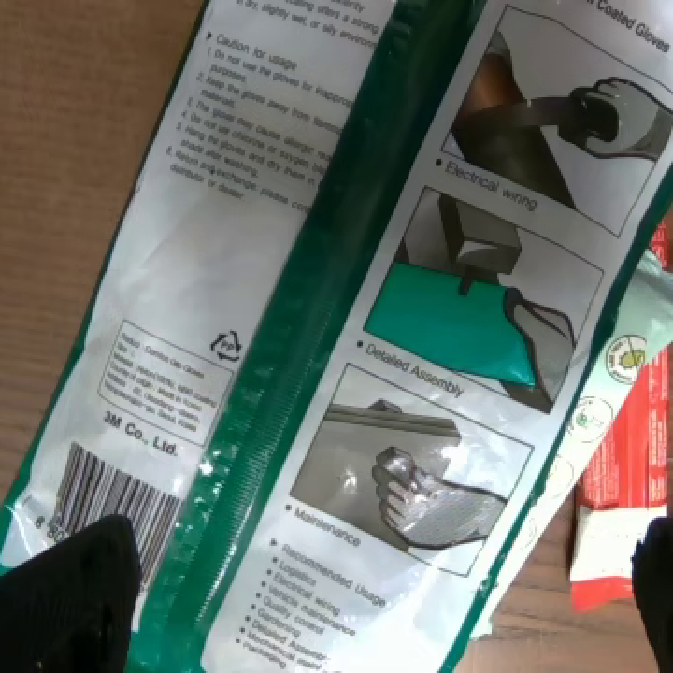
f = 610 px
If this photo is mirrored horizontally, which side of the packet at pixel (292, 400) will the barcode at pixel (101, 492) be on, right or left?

Right

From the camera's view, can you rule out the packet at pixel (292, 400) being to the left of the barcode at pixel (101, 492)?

Yes

